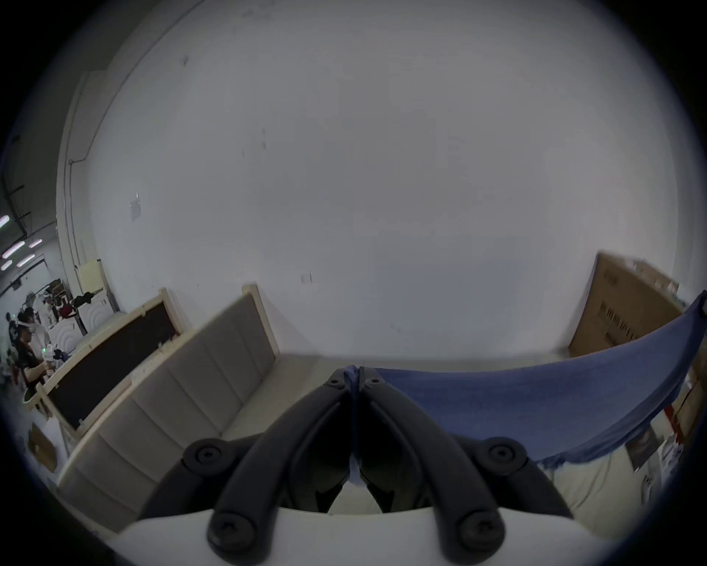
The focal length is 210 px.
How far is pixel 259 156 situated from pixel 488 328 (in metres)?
1.087

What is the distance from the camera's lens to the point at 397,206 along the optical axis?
2.015 feet

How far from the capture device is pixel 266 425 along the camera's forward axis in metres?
0.586

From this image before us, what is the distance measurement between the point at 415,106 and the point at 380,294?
2.121 ft

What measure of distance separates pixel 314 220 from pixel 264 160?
0.304 metres

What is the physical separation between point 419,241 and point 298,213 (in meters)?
0.420

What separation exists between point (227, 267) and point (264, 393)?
1.914ft

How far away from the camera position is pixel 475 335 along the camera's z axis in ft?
2.386

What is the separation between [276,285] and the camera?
0.831 meters

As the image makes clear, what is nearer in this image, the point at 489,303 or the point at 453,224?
the point at 453,224

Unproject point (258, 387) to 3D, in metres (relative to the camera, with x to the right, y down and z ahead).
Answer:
(-0.405, 0.441, 0.761)

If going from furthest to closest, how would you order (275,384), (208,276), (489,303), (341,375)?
(208,276)
(275,384)
(489,303)
(341,375)

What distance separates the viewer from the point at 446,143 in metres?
0.498

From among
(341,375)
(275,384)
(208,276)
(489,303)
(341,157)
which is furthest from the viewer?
(208,276)

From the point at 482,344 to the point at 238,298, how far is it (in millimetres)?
1005

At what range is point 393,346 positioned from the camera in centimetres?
82.7

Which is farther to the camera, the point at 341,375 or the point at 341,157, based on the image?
the point at 341,157

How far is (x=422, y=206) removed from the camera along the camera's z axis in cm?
59.6

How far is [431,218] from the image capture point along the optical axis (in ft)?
1.988

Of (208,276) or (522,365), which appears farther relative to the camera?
(208,276)

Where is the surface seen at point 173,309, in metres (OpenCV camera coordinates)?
(-1.280, 0.180, 1.120)

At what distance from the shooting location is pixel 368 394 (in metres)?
0.083

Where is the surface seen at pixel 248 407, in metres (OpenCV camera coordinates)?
(-0.408, 0.480, 0.658)
